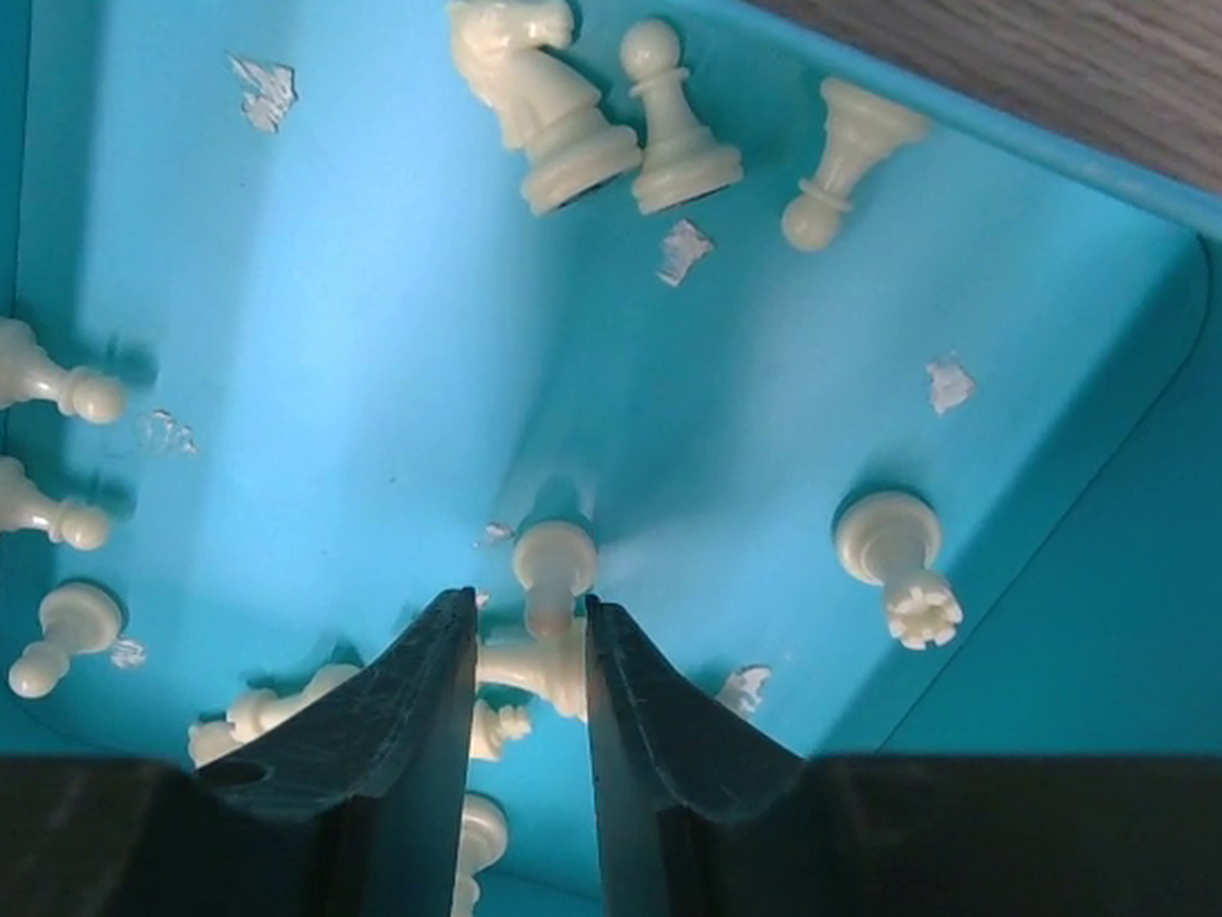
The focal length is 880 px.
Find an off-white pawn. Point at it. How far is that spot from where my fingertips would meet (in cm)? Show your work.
Where the fingertips would meet: at (527, 612), depth: about 14.9 cm
Off-white pawn: at (687, 164), depth: about 11.9 cm
Forward = object depth - fingertip depth = 11.9 - 14.9 = -3.0 cm
Right of the fingertips: about 2.2 cm
Down from the fingertips: about -6.4 cm
Straight-line distance = sqrt(forward^2 + right^2 + down^2) = sqrt((-3.0)^2 + 2.2^2 + (-6.4)^2) = 7.4 cm
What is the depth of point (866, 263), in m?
0.135
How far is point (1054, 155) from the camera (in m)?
0.078
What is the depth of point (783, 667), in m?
0.175
